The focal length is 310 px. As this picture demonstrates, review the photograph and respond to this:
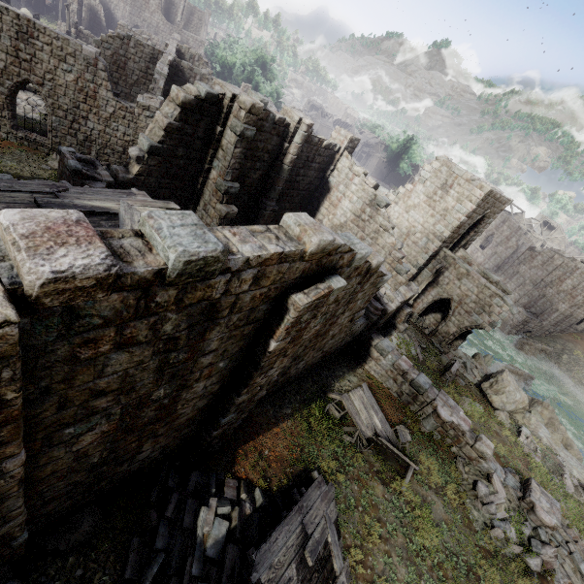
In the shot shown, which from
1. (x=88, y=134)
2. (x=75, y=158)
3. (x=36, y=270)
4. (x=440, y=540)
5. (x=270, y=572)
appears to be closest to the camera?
(x=36, y=270)

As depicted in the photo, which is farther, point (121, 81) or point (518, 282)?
point (518, 282)

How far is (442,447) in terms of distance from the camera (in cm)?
1355

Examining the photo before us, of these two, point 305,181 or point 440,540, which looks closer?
point 440,540

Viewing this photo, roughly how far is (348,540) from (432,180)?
2096 cm

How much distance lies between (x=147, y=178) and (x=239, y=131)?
13.6ft

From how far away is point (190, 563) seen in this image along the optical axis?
6600 mm

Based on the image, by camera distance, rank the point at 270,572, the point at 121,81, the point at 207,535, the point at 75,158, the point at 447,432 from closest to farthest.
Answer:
1. the point at 270,572
2. the point at 207,535
3. the point at 75,158
4. the point at 447,432
5. the point at 121,81

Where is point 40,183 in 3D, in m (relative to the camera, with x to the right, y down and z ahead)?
(-4.92, -2.12, 6.07)

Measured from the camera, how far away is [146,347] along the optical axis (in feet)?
12.5

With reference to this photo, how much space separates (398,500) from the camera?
1062 cm

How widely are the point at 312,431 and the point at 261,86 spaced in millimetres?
60471

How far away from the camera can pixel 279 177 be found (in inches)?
675

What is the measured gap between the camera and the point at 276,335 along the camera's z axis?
583 cm

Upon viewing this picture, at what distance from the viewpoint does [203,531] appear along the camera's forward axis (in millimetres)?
7111

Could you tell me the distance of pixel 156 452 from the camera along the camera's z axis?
23.9 ft

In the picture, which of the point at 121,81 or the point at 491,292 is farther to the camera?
the point at 121,81

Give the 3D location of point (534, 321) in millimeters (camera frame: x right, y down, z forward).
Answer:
(29625, 3617, 38063)

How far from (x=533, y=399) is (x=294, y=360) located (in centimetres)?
2217

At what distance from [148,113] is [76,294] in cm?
2029

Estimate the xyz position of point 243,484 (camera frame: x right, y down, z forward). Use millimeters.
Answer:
(-1353, 5421, 8688)

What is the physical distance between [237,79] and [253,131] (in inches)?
2120

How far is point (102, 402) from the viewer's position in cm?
405
